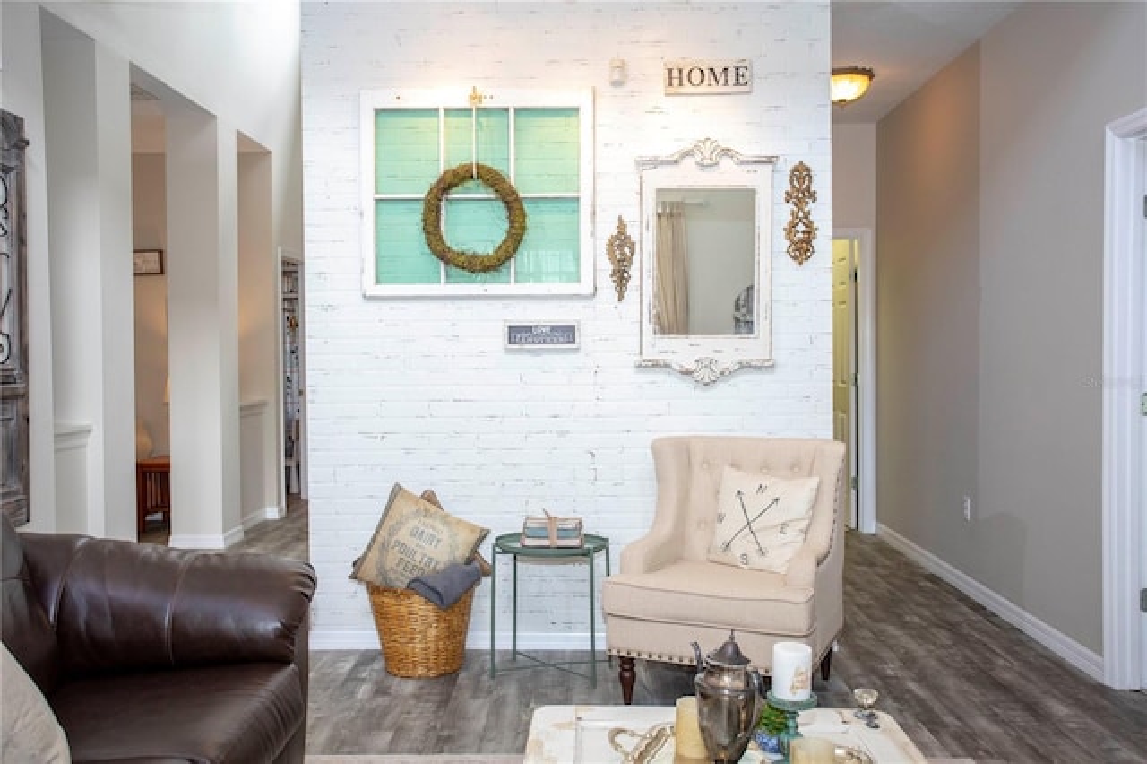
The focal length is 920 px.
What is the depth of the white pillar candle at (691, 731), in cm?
187.8
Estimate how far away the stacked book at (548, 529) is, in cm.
347.9
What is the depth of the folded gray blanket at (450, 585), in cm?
341.0
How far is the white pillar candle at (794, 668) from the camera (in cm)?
190.6
